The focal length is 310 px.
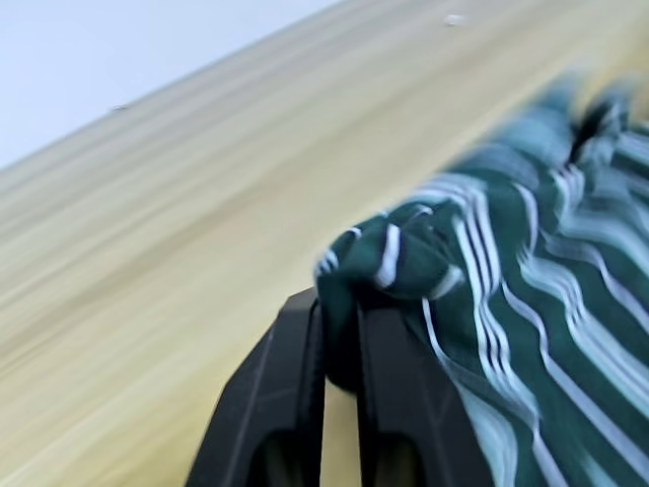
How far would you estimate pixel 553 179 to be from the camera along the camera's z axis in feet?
0.662

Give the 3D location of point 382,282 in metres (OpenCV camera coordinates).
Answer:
(0.013, 0.005, 0.075)

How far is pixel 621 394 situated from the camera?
0.393 feet

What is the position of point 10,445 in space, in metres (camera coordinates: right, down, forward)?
(-0.197, 0.112, 0.183)

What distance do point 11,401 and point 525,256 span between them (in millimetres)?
342

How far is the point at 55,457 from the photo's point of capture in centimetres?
17.3

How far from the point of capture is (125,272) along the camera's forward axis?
0.890 ft

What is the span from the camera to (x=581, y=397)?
122 mm

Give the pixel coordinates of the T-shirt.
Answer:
(478,303)

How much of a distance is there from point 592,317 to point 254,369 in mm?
157

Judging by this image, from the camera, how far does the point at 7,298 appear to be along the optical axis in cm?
28.5

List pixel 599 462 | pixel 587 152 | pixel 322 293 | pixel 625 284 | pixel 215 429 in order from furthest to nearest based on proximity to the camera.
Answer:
pixel 587 152, pixel 625 284, pixel 599 462, pixel 322 293, pixel 215 429

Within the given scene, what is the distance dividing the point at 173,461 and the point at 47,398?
0.117 meters

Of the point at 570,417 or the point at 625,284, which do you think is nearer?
the point at 570,417

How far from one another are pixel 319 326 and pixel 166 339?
182 millimetres

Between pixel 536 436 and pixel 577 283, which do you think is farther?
pixel 577 283

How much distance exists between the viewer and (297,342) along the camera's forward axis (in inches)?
2.60

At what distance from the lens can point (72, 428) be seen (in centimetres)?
18.3
